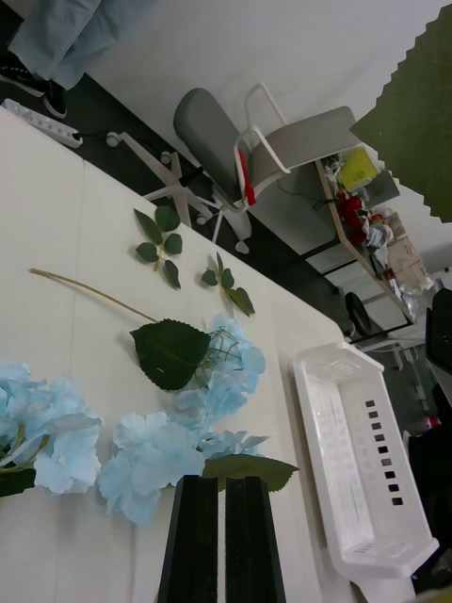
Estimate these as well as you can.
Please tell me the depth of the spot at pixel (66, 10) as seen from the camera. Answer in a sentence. The photo places the spot at pixel (66, 10) at a depth of 4.3 feet.
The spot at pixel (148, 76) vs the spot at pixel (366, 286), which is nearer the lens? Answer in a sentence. In the comparison between the spot at pixel (148, 76) and the spot at pixel (366, 286), the closer to the camera is the spot at pixel (148, 76).
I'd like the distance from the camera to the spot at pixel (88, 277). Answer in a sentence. From where the picture was taken, the spot at pixel (88, 277) is about 1.4 feet away.
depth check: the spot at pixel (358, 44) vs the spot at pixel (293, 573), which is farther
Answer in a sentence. Checking the spot at pixel (358, 44) against the spot at pixel (293, 573), the farther from the camera turns out to be the spot at pixel (358, 44).
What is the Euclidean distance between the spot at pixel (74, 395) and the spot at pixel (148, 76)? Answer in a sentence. The segment joining the spot at pixel (74, 395) and the spot at pixel (148, 76) has a length of 6.5 feet.
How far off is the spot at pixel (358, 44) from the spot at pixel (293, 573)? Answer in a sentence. The straight-line distance between the spot at pixel (293, 573) and the spot at pixel (358, 44) is 7.0 feet.
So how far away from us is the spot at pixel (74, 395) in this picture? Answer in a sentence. Looking through the camera, the spot at pixel (74, 395) is about 0.9 feet away.
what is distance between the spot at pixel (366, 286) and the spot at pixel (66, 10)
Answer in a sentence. In the real scene, the spot at pixel (366, 286) and the spot at pixel (66, 10) are separated by 11.3 feet, point to point.
